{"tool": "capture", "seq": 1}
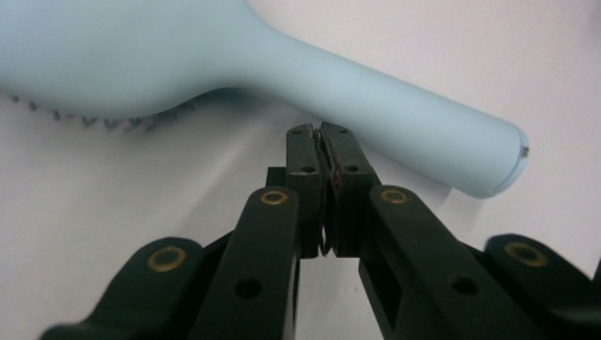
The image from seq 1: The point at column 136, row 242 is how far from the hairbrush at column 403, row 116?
It's about 0.100 meters.

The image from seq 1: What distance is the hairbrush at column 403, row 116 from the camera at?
Close to 0.098 meters.

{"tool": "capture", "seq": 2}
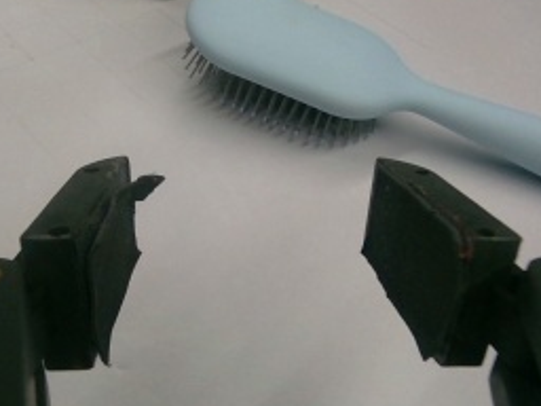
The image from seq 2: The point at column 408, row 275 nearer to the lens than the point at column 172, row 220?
yes

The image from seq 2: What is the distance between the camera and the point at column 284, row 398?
Approximately 0.168 meters.

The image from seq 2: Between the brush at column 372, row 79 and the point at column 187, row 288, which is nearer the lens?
the point at column 187, row 288

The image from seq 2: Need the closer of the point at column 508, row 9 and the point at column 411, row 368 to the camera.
The point at column 411, row 368 is the nearer one.

